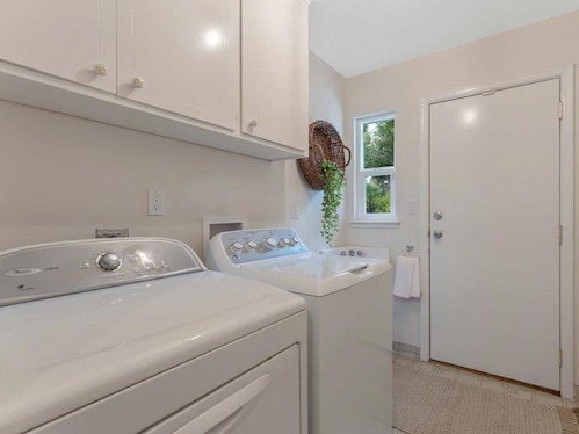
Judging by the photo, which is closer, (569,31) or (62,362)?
(62,362)

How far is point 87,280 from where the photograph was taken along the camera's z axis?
994mm

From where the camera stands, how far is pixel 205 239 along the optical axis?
1.53 meters

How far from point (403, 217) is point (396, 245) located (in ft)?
0.79

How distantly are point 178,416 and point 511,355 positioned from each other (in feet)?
7.38

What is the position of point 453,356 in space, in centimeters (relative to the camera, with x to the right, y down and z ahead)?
(124, 106, 216)

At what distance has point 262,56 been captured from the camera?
1.45 m

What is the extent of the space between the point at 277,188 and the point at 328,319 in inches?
44.9

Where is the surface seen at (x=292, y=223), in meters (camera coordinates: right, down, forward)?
(0.04, 0.04, 2.11)

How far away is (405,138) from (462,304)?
1377 mm

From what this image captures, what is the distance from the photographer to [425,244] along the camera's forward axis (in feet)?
7.50

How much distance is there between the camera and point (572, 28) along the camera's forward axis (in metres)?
1.72

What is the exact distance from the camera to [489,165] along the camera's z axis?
2.02m

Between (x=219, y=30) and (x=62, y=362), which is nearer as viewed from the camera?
(x=62, y=362)

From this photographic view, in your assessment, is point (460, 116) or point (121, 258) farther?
point (460, 116)

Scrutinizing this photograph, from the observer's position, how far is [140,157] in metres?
1.33

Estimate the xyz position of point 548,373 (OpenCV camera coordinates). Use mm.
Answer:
(1675, 1009, 1783)

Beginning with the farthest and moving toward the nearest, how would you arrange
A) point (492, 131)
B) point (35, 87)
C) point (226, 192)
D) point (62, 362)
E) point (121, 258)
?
point (492, 131)
point (226, 192)
point (121, 258)
point (35, 87)
point (62, 362)

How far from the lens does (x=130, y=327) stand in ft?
2.18

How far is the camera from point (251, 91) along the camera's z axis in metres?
1.39

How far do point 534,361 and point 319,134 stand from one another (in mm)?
2167

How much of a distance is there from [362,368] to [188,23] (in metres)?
1.47

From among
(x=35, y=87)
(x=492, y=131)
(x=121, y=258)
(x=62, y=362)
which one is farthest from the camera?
(x=492, y=131)
